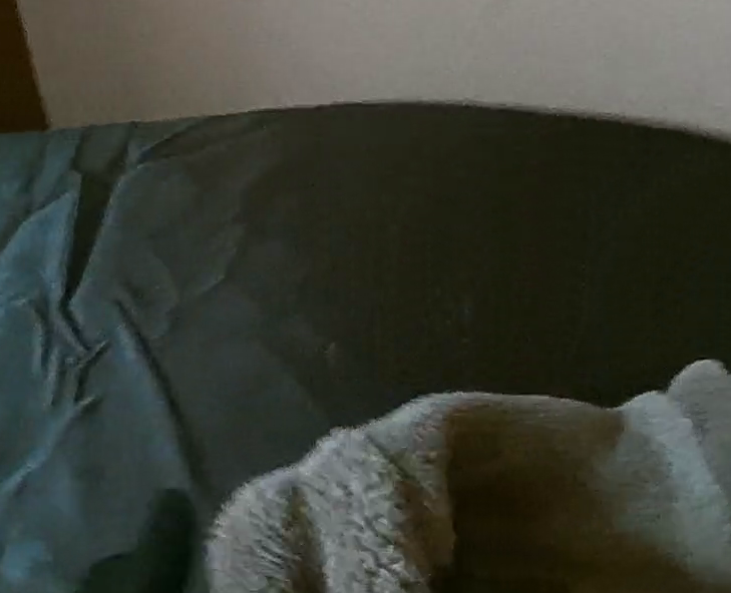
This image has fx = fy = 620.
Measured in 3D, the distance from point x=660, y=135 to point x=15, y=108 is 67.3 in.
Measured from the camera, point x=555, y=189 sits behind point x=575, y=386 by 3.8 in.
The distance between the lens and point x=65, y=94 is 64.0 in.
Point x=437, y=1 appears at a camera distance of 53.2 in.
